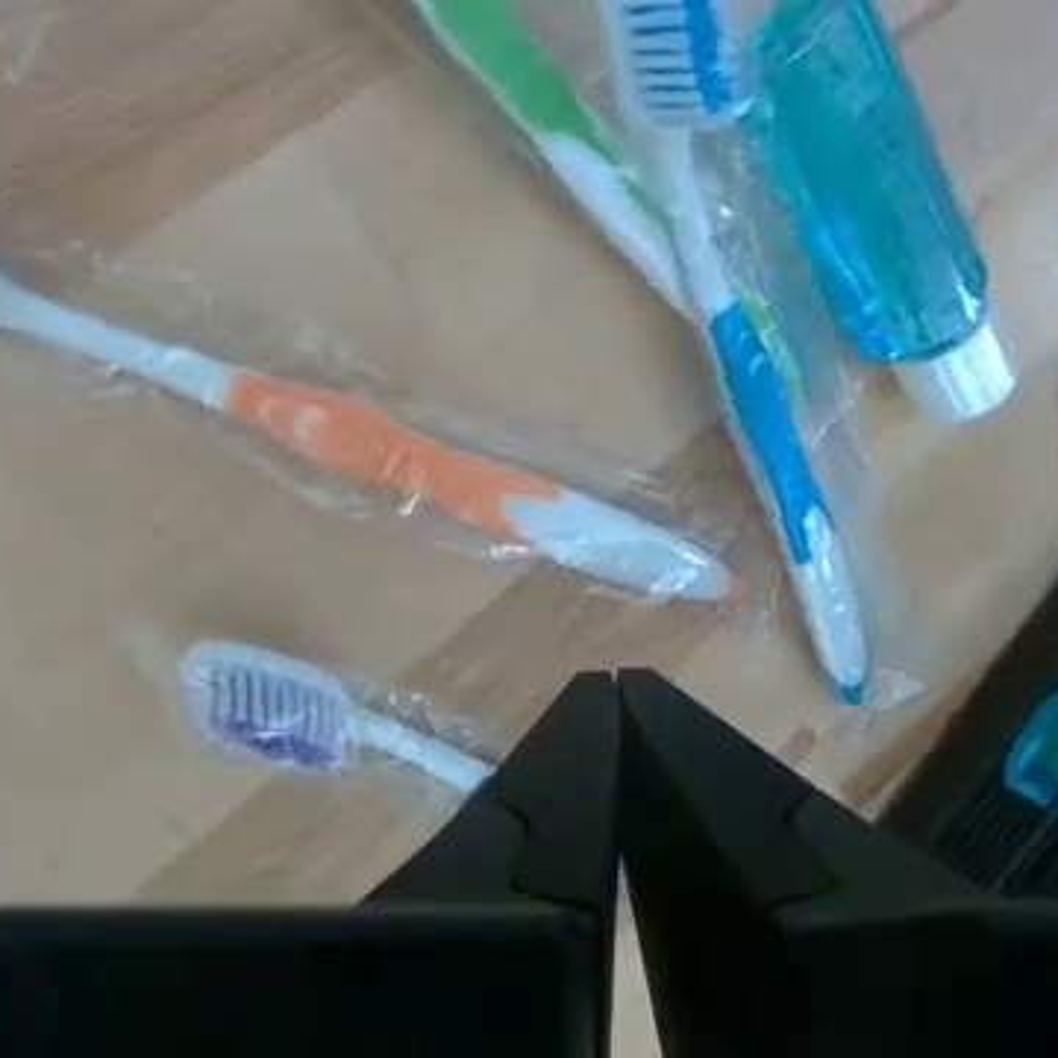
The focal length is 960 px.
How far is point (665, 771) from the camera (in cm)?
7.9
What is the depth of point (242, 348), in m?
0.147
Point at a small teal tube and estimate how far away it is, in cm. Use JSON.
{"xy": [839, 136], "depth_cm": 16.0}
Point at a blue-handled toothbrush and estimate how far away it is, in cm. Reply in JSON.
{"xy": [695, 101], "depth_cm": 13.7}
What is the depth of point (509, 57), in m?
0.143
